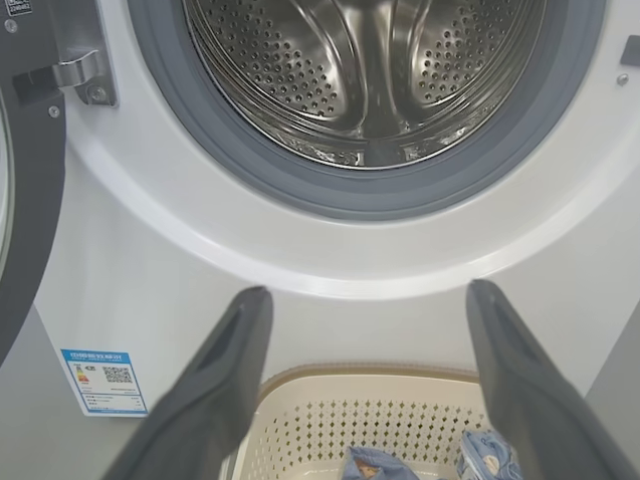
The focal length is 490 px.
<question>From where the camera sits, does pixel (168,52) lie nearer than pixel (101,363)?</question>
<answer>Yes</answer>
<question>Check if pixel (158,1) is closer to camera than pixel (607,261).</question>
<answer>Yes</answer>
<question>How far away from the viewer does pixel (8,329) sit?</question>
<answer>33.4 cm</answer>
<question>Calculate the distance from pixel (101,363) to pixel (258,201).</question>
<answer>24.6 cm</answer>
